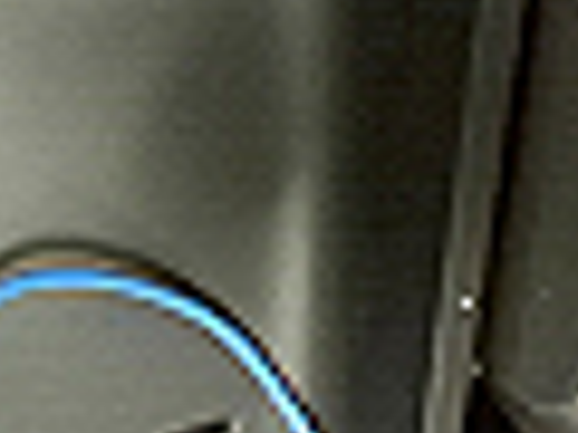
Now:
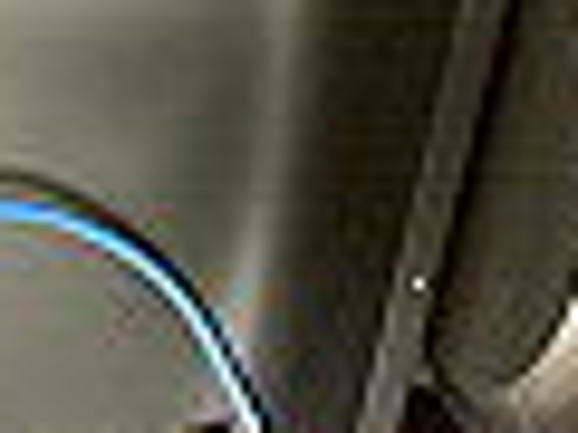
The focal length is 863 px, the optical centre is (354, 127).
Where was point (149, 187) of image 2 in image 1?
[185, 226]
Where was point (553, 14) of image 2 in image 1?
[572, 25]
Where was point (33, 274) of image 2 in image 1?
[83, 333]
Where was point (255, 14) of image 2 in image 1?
[267, 47]
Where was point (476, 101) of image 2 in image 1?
[503, 115]
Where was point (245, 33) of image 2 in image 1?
[260, 68]
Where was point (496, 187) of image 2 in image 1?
[532, 199]
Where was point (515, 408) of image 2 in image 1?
out of view
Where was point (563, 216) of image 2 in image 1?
out of view
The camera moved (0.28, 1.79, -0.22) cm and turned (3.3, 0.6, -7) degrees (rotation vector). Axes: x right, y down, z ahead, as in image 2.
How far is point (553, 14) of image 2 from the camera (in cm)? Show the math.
Same point in image 1: (572, 25)
Lens distortion: small
With the camera's turn undone = (572, 25) rotated by (-3.3, -0.6, 7) degrees = (569, 102)
Disparity in y = 102 - 14 = 88 px
Pixels from centre = 102 - 127 = -25 px
Depth = (focal length * move down - pixels from centre * move ahead) / disparity = (863 * 1.79 - (-25) * (-0.22)) / 88 = (1544.77 - 5.5) / 88 = 1539.27 / 88 = 17.5 cm
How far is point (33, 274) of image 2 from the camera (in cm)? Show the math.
Same point in image 1: (83, 333)
Lens distortion: small
With the camera's turn undone = (83, 333) rotated by (-3.3, -0.6, 7) degrees = (42, 351)
Disparity in y = 351 - 274 = 77 px
Pixels from centre = 351 - 127 = 224 px
Depth = (focal length * move down - pixels from centre * move ahead) / disparity = (863 * 1.79 - 224 * (-0.22)) / 77 = (1544.77 - (-49.28)) / 77 = 1594.05 / 77 = 20.7 cm
